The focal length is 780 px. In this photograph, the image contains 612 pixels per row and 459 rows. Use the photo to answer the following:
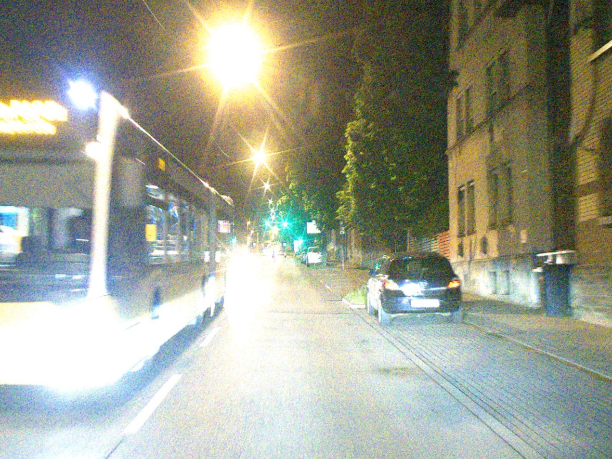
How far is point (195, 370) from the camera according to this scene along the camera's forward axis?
1003 centimetres

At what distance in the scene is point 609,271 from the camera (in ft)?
47.1

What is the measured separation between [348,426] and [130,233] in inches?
143

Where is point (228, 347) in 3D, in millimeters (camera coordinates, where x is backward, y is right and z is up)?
(-12491, -1246, -1811)

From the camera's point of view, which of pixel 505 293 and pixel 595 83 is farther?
pixel 505 293

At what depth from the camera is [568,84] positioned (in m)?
19.3

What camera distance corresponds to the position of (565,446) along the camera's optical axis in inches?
245

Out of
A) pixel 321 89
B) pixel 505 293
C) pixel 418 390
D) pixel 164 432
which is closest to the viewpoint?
pixel 164 432

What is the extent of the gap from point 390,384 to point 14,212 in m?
4.55

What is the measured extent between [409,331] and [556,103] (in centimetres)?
762

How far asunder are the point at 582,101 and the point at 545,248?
14.1 feet

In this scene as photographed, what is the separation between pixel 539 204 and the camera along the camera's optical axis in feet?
62.5

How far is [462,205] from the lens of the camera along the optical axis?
26.8 m

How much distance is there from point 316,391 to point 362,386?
68 centimetres

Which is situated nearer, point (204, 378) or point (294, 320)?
point (204, 378)

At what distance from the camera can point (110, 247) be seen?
7442mm

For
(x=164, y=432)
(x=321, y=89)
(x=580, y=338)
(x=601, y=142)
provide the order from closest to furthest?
(x=164, y=432), (x=580, y=338), (x=601, y=142), (x=321, y=89)

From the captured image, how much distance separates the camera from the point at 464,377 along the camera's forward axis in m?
9.56

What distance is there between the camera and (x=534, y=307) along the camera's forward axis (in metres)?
18.8

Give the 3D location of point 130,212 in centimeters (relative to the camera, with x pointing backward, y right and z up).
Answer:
(-781, -176, 17)

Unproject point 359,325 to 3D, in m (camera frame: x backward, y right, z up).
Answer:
(-16.32, 1.12, -1.93)

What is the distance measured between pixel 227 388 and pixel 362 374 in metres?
1.98

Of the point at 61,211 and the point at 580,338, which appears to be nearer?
the point at 61,211
